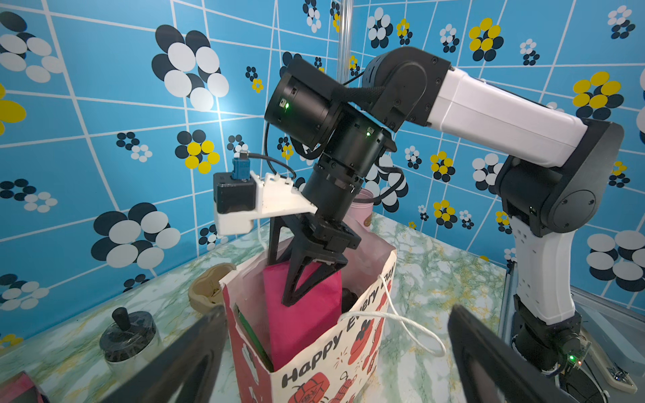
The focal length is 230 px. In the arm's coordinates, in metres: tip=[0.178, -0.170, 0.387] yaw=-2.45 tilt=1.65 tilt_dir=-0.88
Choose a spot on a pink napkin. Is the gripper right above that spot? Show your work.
Pink napkin: pixel (299, 323)
Spot straight below the gripper: below the image
Error right in the image ≈ -0.032 m
Error up in the image ≈ 0.120 m
Image right, in the arm's axes = (cos(yaw), sin(yaw)) = (cos(-2.45), sin(-2.45)) = (-0.770, -0.638)
Image up, in the arm's axes = (-sin(yaw), cos(yaw)) = (0.638, -0.770)
Move = error right × image right + error up × image up = -0.032 × (-0.770, -0.638) + 0.120 × (0.638, -0.770) = (0.101, -0.072) m
Target = tip + move = (0.178, -0.170) + (0.101, -0.072) = (0.279, -0.242) m
Distance to move = √(0.101² + (-0.072)²) = 0.124 m
Lined up (within 0.02 m)? 0.124 ≥ 0.02, so no
